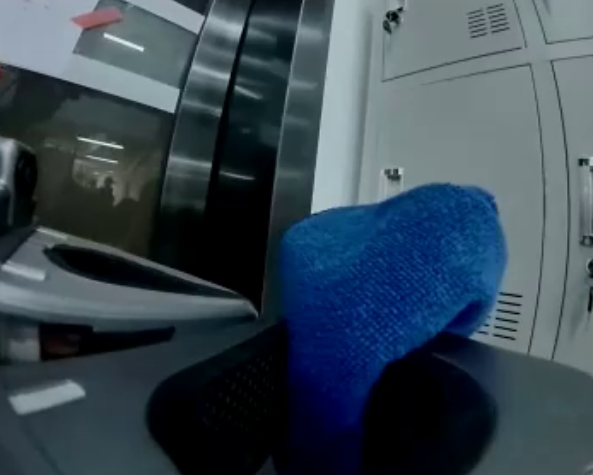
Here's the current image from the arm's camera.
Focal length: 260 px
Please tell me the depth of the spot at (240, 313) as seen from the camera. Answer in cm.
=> 11.5 cm.
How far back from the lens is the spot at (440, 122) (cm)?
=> 33.4 cm.
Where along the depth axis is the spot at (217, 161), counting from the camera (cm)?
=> 49.8 cm.
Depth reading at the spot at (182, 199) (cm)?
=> 48.4 cm.
